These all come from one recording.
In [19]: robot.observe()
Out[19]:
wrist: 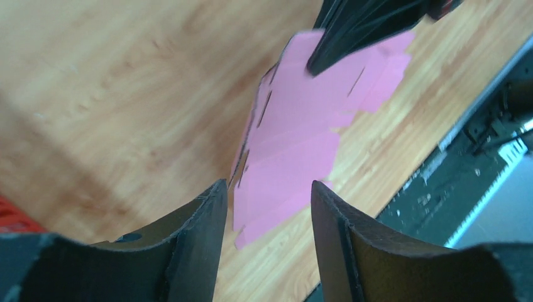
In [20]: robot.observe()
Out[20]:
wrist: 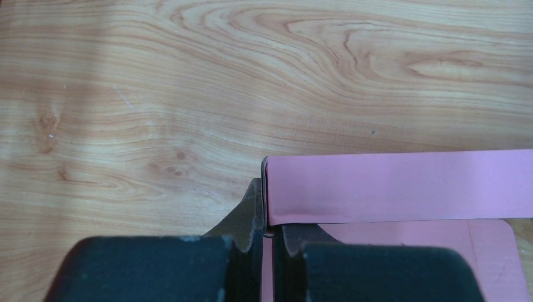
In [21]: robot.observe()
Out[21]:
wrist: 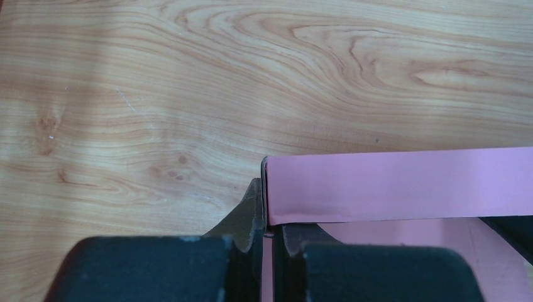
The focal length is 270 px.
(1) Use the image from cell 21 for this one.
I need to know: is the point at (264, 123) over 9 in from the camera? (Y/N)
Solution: N.
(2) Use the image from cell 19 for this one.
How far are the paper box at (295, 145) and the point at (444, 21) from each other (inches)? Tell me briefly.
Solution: Estimated: 13.2 in.
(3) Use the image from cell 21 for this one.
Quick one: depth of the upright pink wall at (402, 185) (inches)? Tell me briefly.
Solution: 3.4 in.
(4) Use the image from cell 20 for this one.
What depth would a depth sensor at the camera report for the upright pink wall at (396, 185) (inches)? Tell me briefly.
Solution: About 3.5 in from the camera.
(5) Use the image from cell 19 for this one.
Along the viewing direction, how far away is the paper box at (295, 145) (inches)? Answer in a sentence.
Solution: I'd estimate 11.2 in.
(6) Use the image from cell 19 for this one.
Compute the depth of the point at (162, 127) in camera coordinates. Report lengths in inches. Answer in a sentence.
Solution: Its depth is about 12.9 in.
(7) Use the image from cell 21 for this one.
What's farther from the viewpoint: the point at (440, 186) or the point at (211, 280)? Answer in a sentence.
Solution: The farther one is the point at (440, 186).
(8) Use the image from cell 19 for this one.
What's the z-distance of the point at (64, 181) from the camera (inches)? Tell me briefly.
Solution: Approximately 12.0 in.
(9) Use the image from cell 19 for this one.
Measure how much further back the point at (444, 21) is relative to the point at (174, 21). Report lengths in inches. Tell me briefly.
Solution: Approximately 3.4 in.
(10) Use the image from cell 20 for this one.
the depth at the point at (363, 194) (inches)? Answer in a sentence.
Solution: I'd estimate 3.5 in.
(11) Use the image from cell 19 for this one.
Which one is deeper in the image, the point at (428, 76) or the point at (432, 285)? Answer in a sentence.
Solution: The point at (428, 76) is the farther one.
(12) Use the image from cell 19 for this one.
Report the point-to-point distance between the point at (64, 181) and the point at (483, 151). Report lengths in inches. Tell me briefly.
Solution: Around 23.1 in, point to point.
